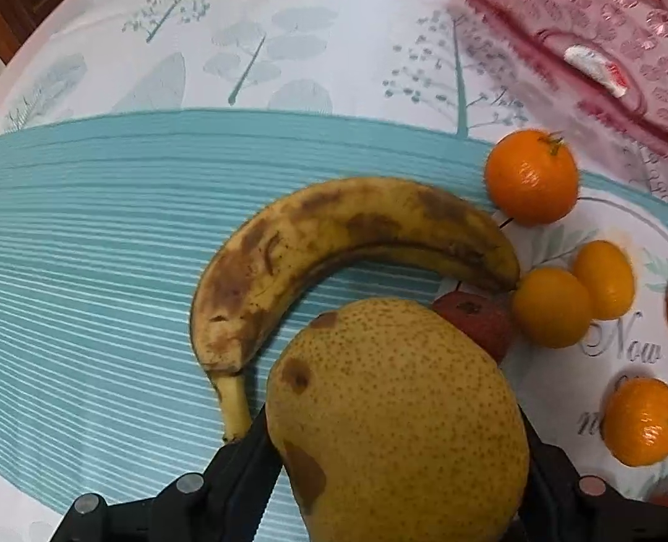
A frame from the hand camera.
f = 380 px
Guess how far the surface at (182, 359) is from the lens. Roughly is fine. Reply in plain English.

Its depth is about 15 centimetres.

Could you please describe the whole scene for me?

Several fruits rest on a tablecloth with a teal striped area and pale leaf prints, including a browning banana and some small orange citrus fruits. A black gripper at the bottom of the view is around a large yellow, speckled fruit that looks like a pear. A pink, patterned, translucent object sits in the top right corner.

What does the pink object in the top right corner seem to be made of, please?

It seems to be made of translucent pink glass or plastic.

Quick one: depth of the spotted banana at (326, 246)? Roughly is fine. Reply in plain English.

It's roughly 14 centimetres from the lens.

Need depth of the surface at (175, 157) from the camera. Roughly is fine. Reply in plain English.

About 19 centimetres.

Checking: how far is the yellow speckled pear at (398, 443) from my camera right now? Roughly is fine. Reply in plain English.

6 centimetres.

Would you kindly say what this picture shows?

It shows a gripper's view of assorted fruit on a patterned tablecloth.

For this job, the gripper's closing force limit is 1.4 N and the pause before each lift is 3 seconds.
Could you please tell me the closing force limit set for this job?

The closing force limit is 1.4 N.

